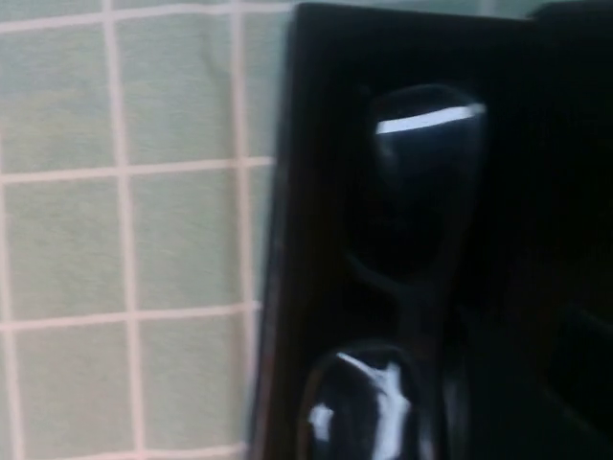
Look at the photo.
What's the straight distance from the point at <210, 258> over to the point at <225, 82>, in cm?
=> 6 centimeters.
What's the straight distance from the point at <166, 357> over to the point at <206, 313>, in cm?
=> 2 centimeters.
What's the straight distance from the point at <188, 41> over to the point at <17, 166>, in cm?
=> 7 centimeters.
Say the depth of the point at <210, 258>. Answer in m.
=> 0.21 meters.
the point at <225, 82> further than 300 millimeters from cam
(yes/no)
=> No.
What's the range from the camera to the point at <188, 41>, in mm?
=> 199 millimeters.
